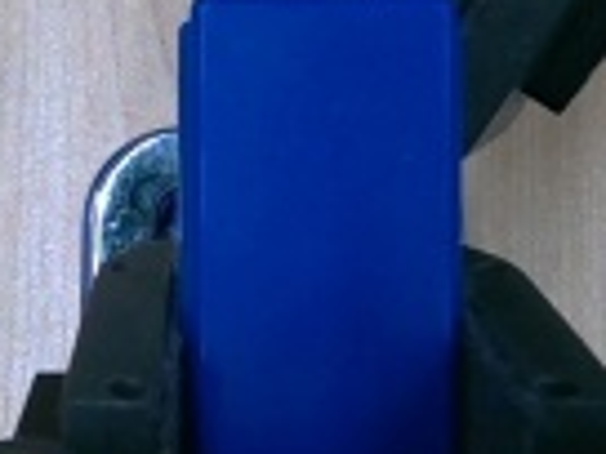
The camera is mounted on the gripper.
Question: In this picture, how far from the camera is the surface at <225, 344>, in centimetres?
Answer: 7.2 cm

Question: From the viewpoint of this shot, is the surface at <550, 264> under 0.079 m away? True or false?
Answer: false

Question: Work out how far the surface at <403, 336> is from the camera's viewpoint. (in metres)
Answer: 0.073 m

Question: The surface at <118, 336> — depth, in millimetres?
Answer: 72 mm

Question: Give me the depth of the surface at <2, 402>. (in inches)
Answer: 5.7 in

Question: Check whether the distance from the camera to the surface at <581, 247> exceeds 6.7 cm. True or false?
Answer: true

